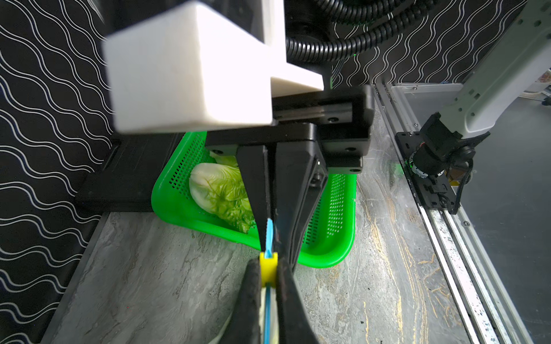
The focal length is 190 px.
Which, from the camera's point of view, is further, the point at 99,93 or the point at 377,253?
the point at 99,93

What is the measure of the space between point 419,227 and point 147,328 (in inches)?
21.57

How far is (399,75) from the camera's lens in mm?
620

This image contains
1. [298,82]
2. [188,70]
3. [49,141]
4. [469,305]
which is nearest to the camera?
[188,70]

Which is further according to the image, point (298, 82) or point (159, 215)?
point (159, 215)

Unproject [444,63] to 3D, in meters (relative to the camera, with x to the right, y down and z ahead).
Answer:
(0.526, -0.283, 0.584)

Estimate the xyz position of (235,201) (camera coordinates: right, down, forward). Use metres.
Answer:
(-0.067, 0.067, 0.353)

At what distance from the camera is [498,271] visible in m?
0.353

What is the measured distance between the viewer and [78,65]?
42.6cm

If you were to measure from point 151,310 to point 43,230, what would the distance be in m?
0.246

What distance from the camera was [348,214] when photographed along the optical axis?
326mm

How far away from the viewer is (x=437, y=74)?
613 mm

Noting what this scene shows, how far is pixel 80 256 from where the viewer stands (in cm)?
42.1

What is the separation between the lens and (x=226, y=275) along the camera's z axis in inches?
14.65

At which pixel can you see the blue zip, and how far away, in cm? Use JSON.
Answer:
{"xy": [269, 232], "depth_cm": 10.1}

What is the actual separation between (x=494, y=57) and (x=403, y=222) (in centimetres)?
29.3

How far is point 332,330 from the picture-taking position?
12.69 inches

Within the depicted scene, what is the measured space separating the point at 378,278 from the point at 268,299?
0.384 meters
